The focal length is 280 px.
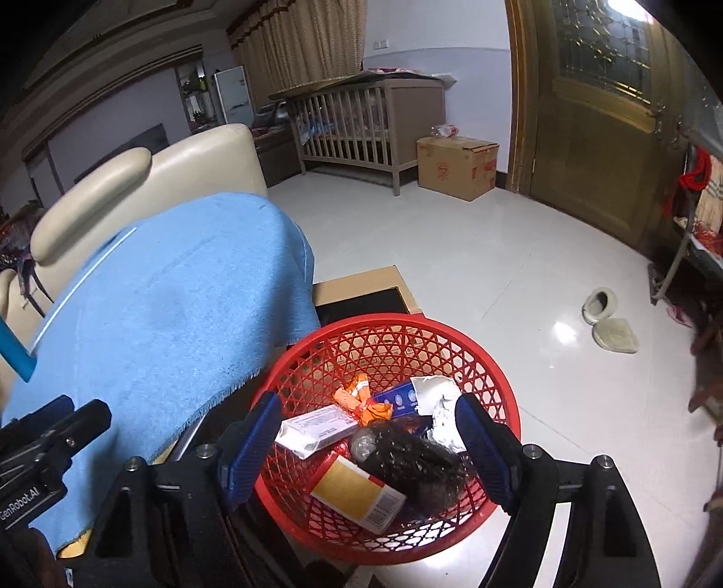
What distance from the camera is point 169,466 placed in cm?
5.8

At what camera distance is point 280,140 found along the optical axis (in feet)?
7.25

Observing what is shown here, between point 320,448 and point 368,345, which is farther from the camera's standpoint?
point 368,345

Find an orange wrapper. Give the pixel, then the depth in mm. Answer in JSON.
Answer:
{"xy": [362, 400], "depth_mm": 307}

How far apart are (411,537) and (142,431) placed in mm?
252

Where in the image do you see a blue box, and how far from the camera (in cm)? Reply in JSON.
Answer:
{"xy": [400, 403], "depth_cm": 28.3}

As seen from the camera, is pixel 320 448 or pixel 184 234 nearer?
pixel 320 448

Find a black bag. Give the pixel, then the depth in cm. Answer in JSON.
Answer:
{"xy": [416, 462], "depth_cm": 20.4}

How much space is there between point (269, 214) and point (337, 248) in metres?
1.06

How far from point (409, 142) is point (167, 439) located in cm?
199.8

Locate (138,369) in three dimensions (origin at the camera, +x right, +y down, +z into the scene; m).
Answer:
(-0.248, 0.056, 0.224)

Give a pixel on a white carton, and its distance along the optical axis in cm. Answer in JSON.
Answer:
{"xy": [316, 430], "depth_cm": 24.7}

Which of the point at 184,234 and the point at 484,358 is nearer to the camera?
the point at 484,358

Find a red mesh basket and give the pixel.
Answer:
[398,326]

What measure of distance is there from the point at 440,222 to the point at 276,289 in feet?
4.75

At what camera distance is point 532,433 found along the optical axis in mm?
674

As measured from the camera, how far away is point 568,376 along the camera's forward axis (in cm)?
76.7

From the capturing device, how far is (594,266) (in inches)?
44.46

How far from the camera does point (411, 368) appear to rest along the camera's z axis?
12.85 inches

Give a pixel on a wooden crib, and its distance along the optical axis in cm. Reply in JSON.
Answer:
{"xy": [362, 122], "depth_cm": 158.8}

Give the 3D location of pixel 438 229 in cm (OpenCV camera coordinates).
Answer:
(41.2, -50.0, 147.2)

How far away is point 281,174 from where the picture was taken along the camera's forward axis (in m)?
2.41

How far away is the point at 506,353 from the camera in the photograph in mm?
885
